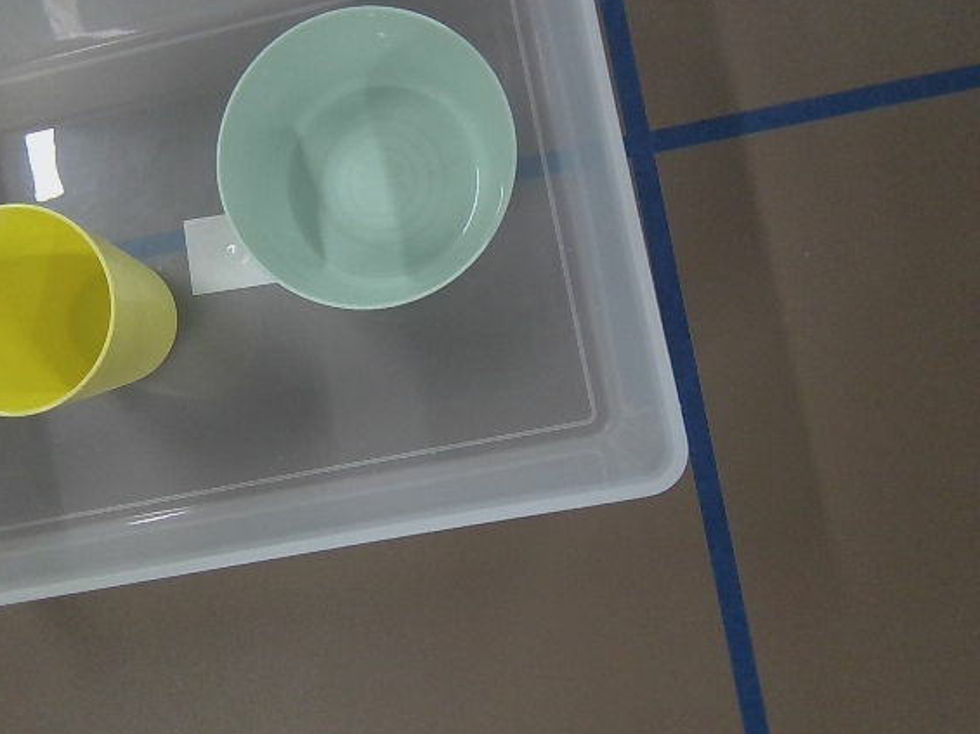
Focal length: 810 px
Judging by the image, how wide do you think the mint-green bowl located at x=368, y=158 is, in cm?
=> It measures about 11.9 centimeters.
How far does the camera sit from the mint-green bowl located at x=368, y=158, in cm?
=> 36.2 centimeters from the camera.
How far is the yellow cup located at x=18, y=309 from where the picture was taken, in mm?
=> I'd say 336 millimeters.
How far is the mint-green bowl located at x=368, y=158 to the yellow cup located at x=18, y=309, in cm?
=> Around 16.2 centimeters.
